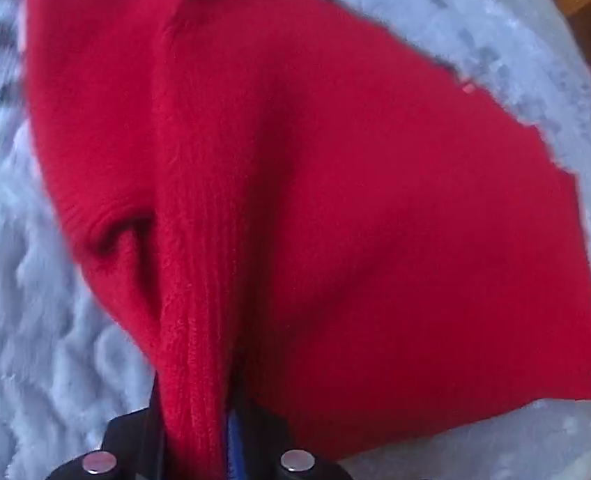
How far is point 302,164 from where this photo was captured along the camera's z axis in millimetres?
184

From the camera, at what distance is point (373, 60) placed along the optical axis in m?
0.27

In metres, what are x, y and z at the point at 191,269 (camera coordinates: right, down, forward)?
(-0.029, 0.008, 0.119)

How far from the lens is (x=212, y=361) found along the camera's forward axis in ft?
0.34

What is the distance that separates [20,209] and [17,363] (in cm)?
5.2

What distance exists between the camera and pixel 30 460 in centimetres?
10.0

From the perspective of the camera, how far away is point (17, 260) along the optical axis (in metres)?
0.12

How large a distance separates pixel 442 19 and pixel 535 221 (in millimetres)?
250

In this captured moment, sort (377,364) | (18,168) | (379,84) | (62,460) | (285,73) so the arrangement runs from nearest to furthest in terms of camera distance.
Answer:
(62,460) < (18,168) < (377,364) < (285,73) < (379,84)

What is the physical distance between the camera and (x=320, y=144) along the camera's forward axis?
0.647ft

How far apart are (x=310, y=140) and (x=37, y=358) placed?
0.14 meters

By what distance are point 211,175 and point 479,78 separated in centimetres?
38.4

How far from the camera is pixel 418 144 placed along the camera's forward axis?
0.25 m

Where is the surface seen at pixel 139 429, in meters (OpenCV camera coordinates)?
(-0.032, 0.040, 0.080)

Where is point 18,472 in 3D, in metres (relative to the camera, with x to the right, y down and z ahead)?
(-0.081, 0.072, 0.096)

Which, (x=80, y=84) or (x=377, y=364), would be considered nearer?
(x=80, y=84)

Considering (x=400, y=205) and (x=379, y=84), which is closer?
(x=400, y=205)

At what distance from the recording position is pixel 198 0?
19.0 cm

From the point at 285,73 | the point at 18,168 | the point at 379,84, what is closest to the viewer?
the point at 18,168

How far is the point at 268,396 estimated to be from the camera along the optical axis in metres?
0.14

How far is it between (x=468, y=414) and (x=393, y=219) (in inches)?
4.66

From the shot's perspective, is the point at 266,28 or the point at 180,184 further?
the point at 266,28

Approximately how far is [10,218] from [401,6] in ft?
1.32
